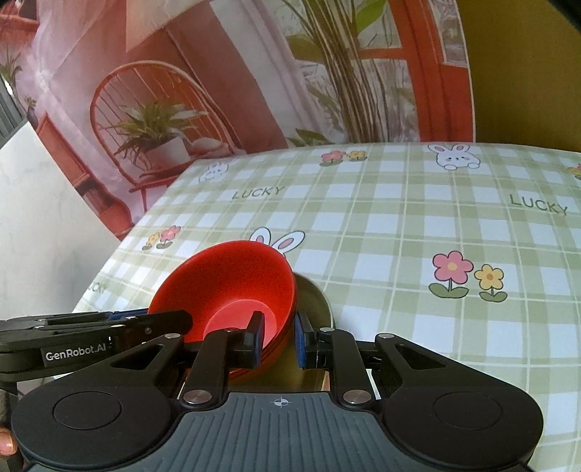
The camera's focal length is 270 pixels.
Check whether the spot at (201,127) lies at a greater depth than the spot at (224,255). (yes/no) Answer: Yes.
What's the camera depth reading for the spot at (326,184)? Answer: The camera is separated from the spot at (326,184) by 0.379 m.
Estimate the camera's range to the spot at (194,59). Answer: The estimated depth of the spot at (194,59) from the camera is 0.415 m.
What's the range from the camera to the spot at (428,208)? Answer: From the viewpoint of this photo, the spot at (428,208) is 0.278 m away.
